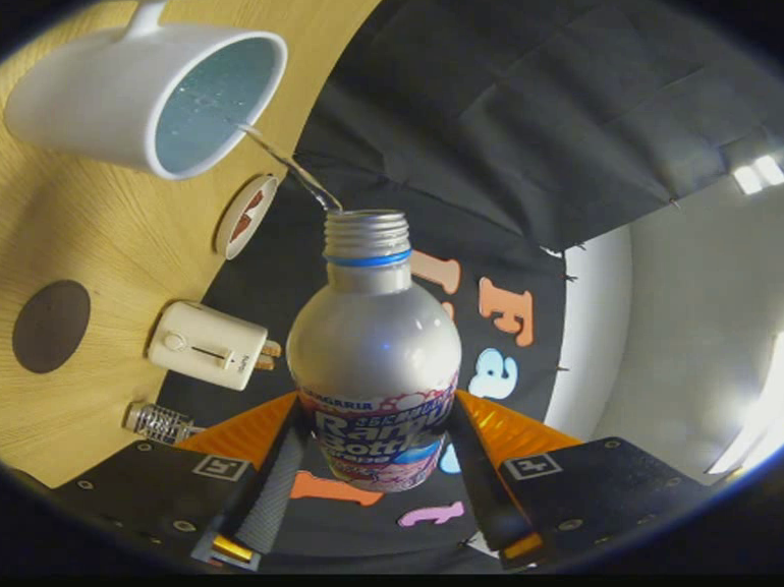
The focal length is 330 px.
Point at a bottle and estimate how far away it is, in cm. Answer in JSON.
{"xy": [372, 336], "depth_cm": 10.3}
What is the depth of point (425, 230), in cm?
106.3
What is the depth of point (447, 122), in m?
0.785
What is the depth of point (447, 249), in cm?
107.7
